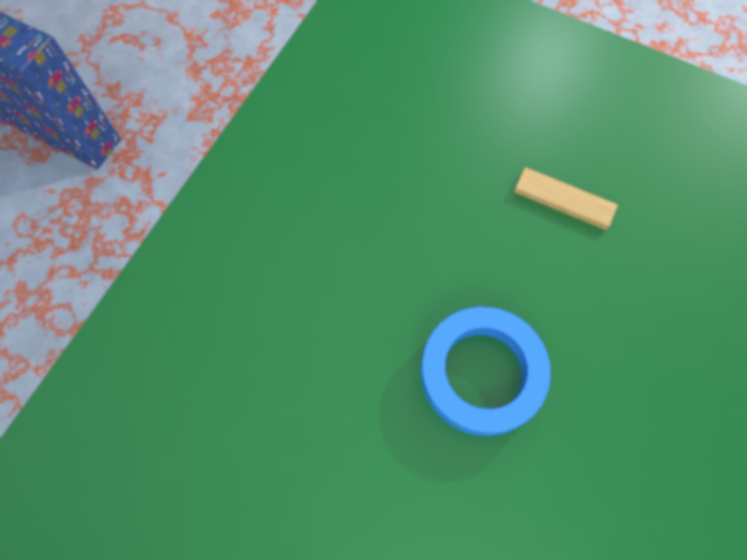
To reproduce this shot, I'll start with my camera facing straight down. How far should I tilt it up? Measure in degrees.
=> 21°.
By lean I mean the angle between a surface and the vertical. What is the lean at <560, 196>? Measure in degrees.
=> 89°.
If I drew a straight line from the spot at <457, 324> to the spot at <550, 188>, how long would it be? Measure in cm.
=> 18.6 cm.
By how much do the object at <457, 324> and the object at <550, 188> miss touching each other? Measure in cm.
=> 13.7 cm.
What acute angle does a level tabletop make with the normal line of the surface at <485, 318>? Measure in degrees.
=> 90°.
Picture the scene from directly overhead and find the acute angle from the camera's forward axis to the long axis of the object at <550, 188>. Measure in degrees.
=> 64°.
